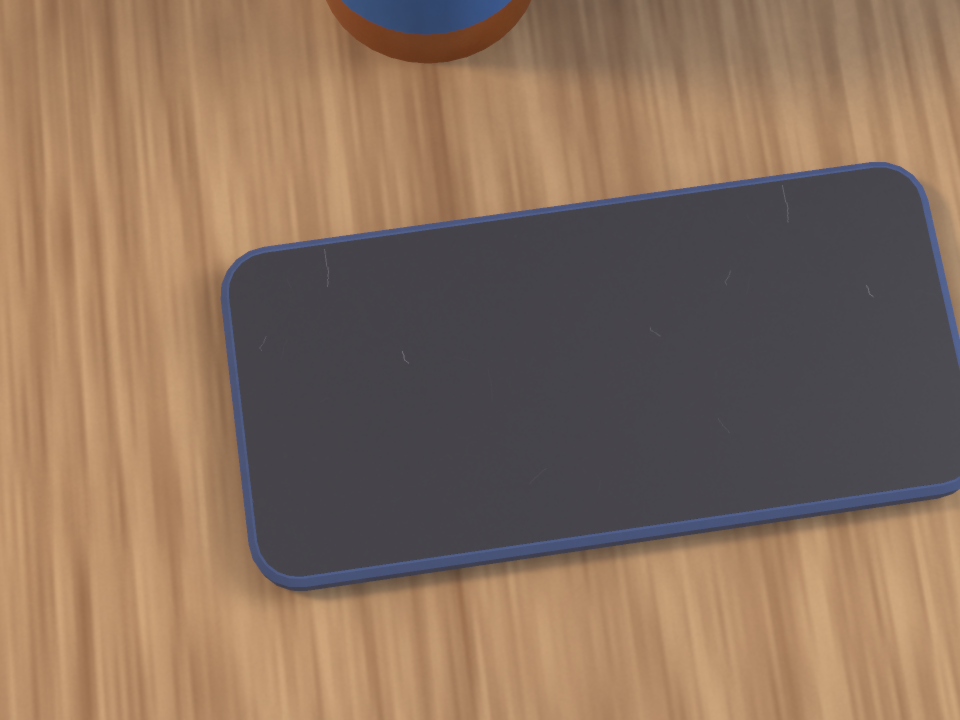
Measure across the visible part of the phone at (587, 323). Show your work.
Actual size ≈ 7.4 cm
Edge pixels: (571, 204), (618, 544)
Size in the image = √((618 - 571)² + (544 - 204)²) = 343 px
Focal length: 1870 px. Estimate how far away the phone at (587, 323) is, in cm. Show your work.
Distance = focal length · actual size / size in the image = 1870 · 7.4 / 343 = 40.3 cm
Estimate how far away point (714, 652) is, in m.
0.385
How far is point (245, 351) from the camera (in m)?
0.394
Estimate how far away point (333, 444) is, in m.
0.389
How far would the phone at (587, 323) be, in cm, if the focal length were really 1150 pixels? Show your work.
Distance = focal length · actual size / size in the image = 1150 · 7.4 / 343 = 24.8 cm
